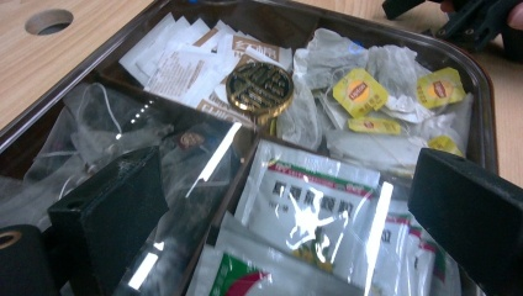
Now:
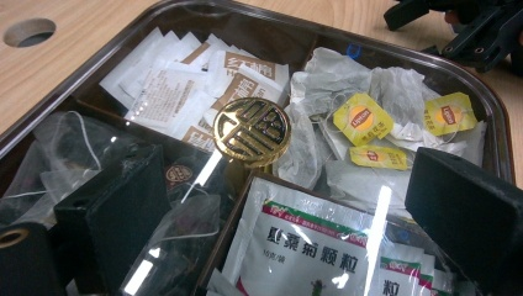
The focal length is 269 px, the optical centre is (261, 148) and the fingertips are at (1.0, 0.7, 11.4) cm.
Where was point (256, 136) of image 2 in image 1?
[263, 92]
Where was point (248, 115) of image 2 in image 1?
[256, 76]
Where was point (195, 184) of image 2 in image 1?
[207, 147]
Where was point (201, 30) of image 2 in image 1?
[211, 15]
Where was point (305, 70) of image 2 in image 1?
[307, 48]
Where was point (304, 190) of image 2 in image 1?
[305, 150]
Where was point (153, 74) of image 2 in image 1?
[166, 55]
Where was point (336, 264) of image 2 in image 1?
[334, 210]
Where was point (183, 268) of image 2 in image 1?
[196, 215]
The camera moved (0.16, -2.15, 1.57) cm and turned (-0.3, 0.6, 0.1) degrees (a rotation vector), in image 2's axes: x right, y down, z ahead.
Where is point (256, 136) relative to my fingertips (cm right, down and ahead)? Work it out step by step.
In image 1: (263, 92)
Lens distortion: small
With the camera's turn undone = (263, 92) rotated by (0.3, -0.6, -0.1) degrees = (260, 91)
Disparity in y = 91 - 136 = -45 px
Pixels from centre = 91 - 148 = -57 px
Depth = (focal length * move down - pixels from centre * move ahead) / disparity = (269 * (-2.15) - (-57) * 1.57) / (-45) = (-578.35 - (-89.49)) / (-45) = -488.86 / (-45) = 10.9 cm
Right of the camera = (x - centre x) * depth / focal length = (256 - 261) * 10.9 / 269 = -0.2 cm
Down from the camera = (y - centre y) * depth / focal length = (136 - 148) * 10.9 / 269 = -0.5 cm
From the fingertips = (right, down, depth) - fingertips = (-0.2, -0.5, 10.9) - (1.0, 0.7, 11.4) = (-1.2, -1.2, -0.5) cm
Between the fingers? maybe
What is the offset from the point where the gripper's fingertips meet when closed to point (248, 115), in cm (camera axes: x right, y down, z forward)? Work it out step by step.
In image 1: (256, 76)
Lens distortion: small
With the camera's turn undone = (256, 76) rotated by (0.3, -0.6, -0.1) degrees = (253, 74)
Disparity in y = 74 - 115 = -41 px
Pixels from centre = 74 - 148 = -74 px
Depth = (focal length * move down - pixels from centre * move ahead) / disparity = (269 * (-2.15) - (-74) * 1.57) / (-41) = (-578.35 - (-116.18)) / (-41) = -462.17 / (-41) = 11.3 cm
Right of the camera = (x - centre x) * depth / focal length = (248 - 261) * 11.3 / 269 = -0.5 cm
Down from the camera = (y - centre y) * depth / focal length = (115 - 148) * 11.3 / 269 = -1.4 cm
From the fingertips = (right, down, depth) - fingertips = (-0.5, -1.4, 11.3) - (1.0, 0.7, 11.4) = (-1.5, -2.1, -0.1) cm
Between the fingers? no
